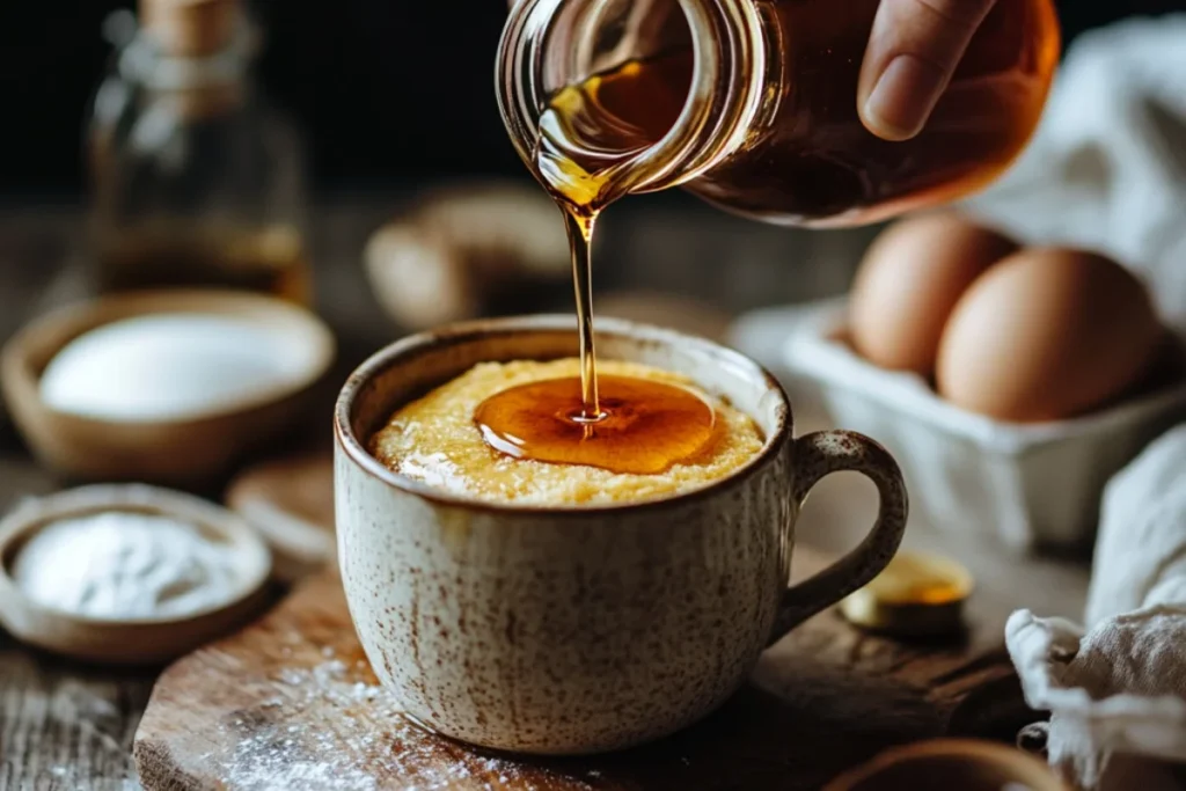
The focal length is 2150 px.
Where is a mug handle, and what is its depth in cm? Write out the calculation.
Pixel: (870, 549)
Edges: (773, 644), (862, 436)
Size in pixels = sqrt((862 - 773)**2 + (644 - 436)**2) = 226 px
Actual size ~ 4.8 cm
Distance from the camera = focal length * actual size / size in pixels = 2150 * 4.8 / 226 = 45.7 cm
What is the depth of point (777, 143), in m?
0.47
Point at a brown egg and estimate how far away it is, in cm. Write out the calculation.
Pixel: (1046, 336)
Edges: (937, 372), (1150, 305)
Size in pixels = sqrt((1150 - 937)**2 + (372 - 305)**2) = 223 px
Actual size ~ 5.7 cm
Distance from the camera = focal length * actual size / size in pixels = 2150 * 5.7 / 223 = 55.0 cm
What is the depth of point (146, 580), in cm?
51.8
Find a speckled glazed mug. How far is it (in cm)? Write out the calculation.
Pixel: (581, 569)
Edges: (344, 573), (899, 540)
Size in pixels = sqrt((899 - 344)**2 + (573 - 540)**2) = 556 px
Actual size ~ 11.1 cm
Distance from the camera = focal length * actual size / size in pixels = 2150 * 11.1 / 556 = 42.9 cm
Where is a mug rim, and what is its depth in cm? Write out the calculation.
Pixel: (536, 328)
Edges: (337, 405), (792, 412)
Size in pixels = sqrt((792 - 337)**2 + (412 - 405)**2) = 455 px
Actual size ~ 9.7 cm
Distance from the camera = focal length * actual size / size in pixels = 2150 * 9.7 / 455 = 45.8 cm
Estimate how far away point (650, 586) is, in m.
0.42
